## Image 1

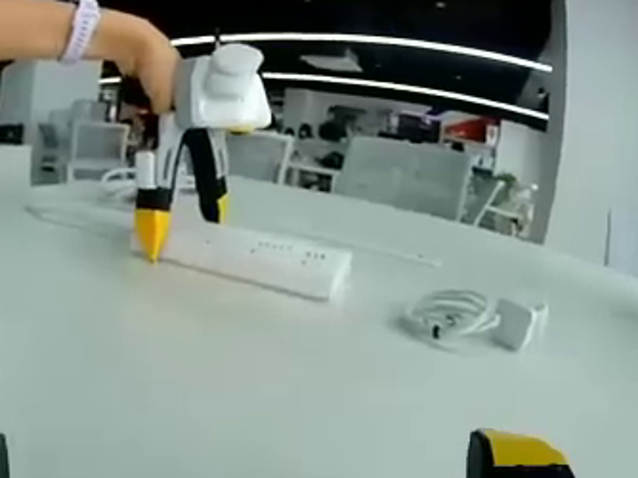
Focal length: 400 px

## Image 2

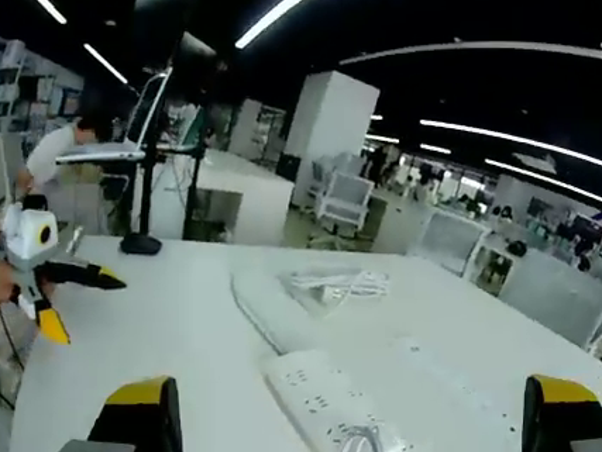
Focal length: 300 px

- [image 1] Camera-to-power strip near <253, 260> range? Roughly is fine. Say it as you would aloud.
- Thirty-three centimetres.
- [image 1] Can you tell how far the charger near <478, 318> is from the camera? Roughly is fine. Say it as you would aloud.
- Twenty-nine centimetres.
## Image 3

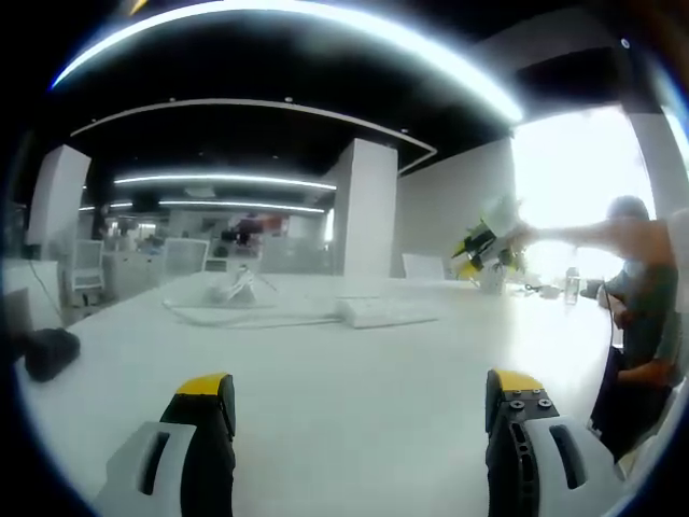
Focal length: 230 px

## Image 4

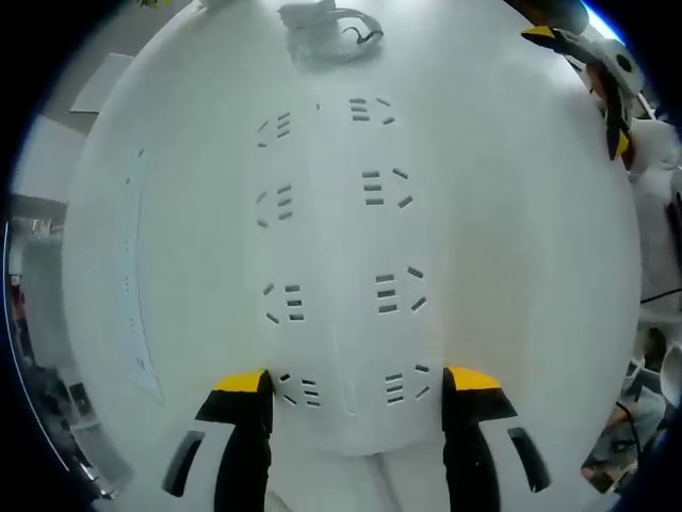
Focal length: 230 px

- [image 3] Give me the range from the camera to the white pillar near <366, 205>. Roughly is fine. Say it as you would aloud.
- Two hundred eighty-six centimetres.
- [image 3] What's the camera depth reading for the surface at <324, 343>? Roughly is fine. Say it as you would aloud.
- Twenty-nine centimetres.
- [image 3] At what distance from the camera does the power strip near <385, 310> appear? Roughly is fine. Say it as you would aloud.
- Thirty-eight centimetres.
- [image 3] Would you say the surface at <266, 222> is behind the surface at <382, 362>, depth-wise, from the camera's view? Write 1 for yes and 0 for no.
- 1
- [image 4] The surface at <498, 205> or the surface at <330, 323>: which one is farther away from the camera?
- The surface at <498, 205>.
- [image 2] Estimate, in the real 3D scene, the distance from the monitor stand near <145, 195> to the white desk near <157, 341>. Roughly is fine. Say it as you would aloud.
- Seventy centimetres.
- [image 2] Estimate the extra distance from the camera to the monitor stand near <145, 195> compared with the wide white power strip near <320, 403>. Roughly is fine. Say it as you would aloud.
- Sixty-three centimetres.
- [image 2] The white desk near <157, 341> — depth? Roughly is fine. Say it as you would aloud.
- Thirty-four centimetres.
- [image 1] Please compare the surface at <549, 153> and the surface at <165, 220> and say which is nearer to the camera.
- The surface at <165, 220>.
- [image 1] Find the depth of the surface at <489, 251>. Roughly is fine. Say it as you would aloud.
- Seventy-four centimetres.
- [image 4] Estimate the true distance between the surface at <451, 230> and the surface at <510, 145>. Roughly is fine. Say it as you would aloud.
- Nine centimetres.
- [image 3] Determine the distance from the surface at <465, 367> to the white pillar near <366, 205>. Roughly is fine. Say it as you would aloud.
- Two hundred eighty centimetres.
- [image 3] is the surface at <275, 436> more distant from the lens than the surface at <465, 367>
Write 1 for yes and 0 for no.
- 0
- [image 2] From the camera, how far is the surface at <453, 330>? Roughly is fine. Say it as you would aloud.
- Fifty-six centimetres.
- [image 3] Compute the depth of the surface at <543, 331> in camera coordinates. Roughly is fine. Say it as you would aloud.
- Thirty-three centimetres.
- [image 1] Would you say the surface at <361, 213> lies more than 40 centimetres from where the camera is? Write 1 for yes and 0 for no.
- 1
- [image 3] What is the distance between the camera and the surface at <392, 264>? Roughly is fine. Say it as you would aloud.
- Three hundred nineteen centimetres.
